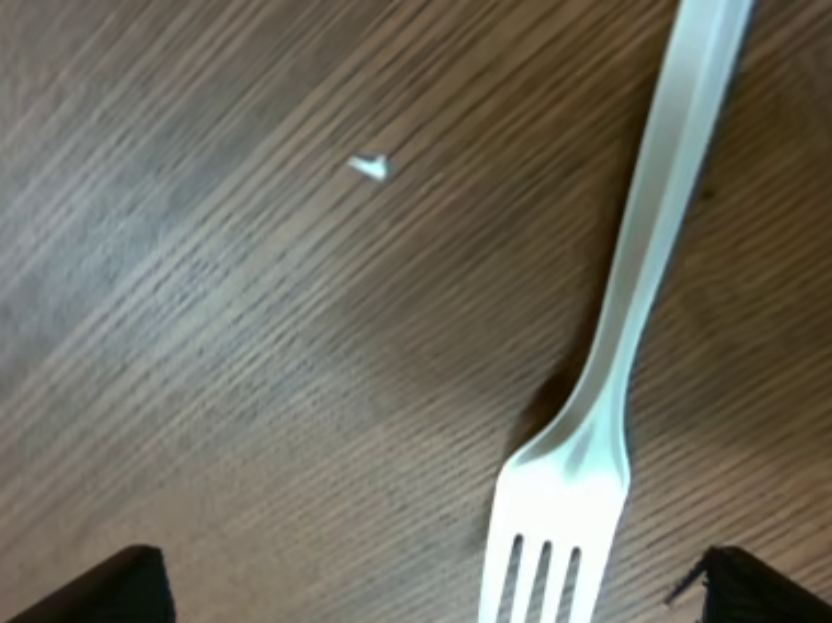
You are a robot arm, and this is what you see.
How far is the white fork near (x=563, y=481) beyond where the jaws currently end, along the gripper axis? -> 4.8 centimetres.
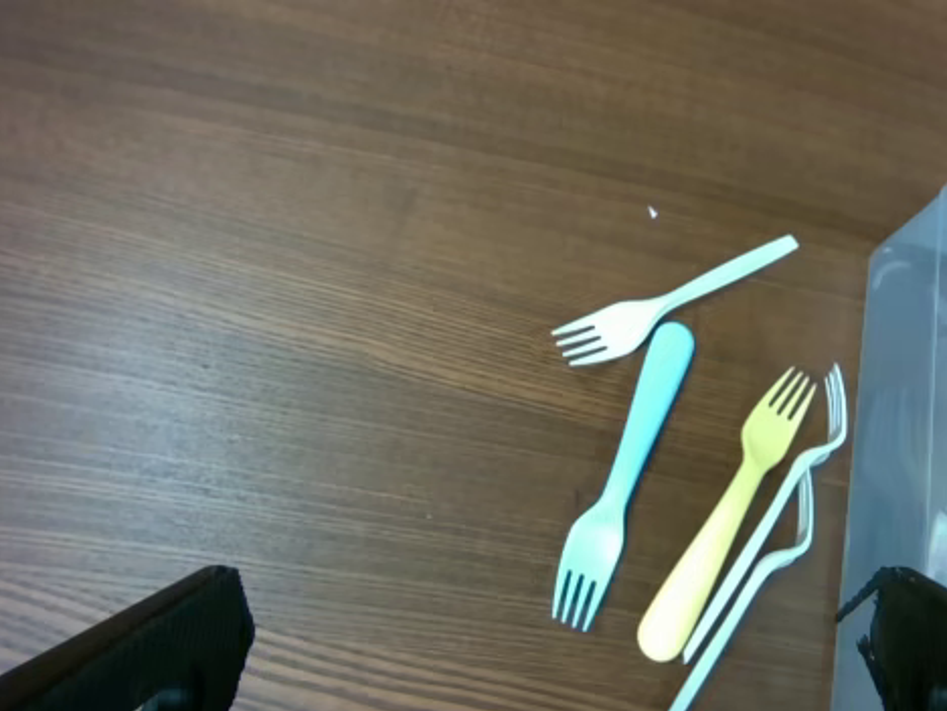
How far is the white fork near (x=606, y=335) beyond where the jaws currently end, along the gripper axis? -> 24.0 centimetres.
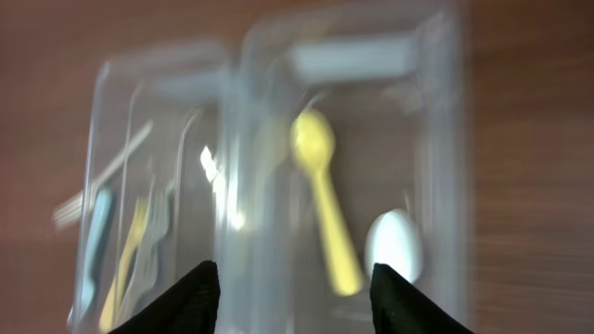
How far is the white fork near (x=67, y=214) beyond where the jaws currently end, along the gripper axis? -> 24.9 centimetres.
